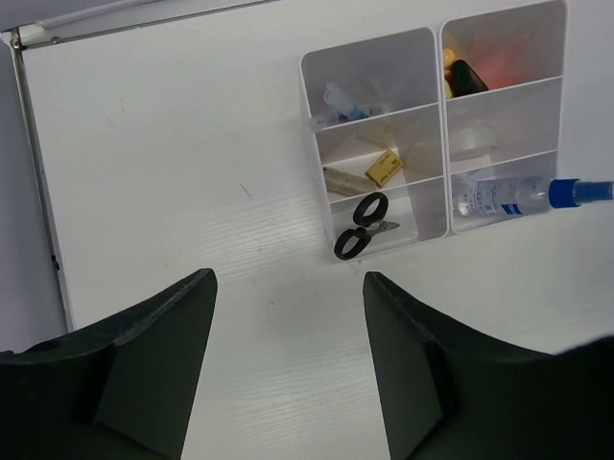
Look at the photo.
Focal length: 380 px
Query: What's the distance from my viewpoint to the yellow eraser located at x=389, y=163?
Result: 0.367 m
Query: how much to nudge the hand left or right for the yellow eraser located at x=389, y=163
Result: Right 0.088 m
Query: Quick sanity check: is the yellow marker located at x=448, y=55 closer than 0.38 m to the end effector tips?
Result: Yes
